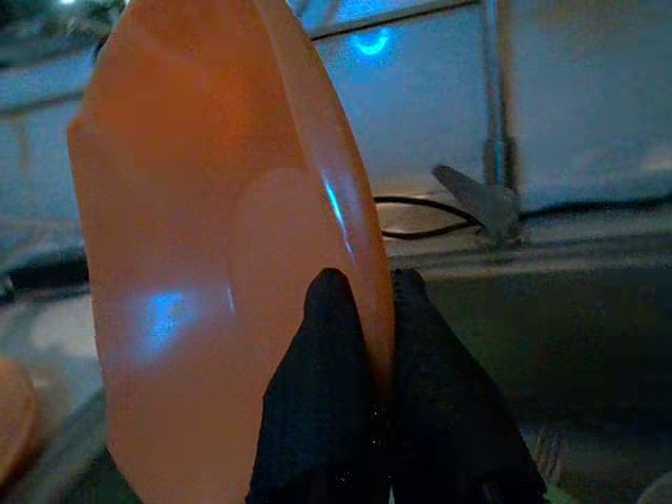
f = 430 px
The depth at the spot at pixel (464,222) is 41 cm.
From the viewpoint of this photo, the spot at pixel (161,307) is 21 cm away.
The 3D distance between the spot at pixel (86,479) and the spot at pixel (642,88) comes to 48 cm.
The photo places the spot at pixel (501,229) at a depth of 35 cm.
